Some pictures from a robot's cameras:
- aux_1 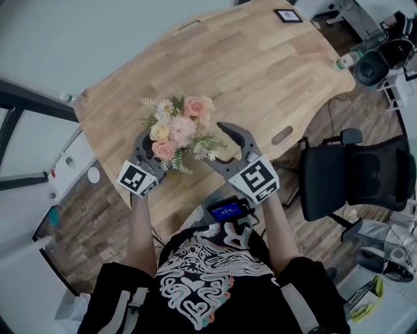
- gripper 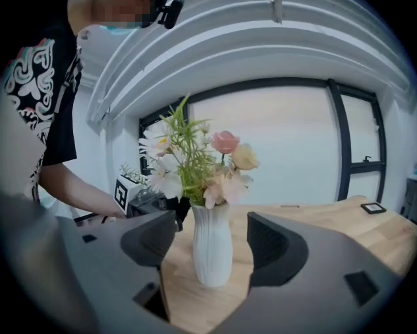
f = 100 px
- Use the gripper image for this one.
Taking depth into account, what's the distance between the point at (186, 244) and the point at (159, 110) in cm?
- 155.3 centimetres
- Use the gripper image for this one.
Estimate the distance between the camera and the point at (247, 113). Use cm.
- 85.7 centimetres
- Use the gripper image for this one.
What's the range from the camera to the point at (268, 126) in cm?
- 79.3 centimetres
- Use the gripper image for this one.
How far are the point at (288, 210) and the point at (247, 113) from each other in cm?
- 87.5 centimetres
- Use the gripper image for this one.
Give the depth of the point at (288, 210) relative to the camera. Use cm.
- 44.3 centimetres
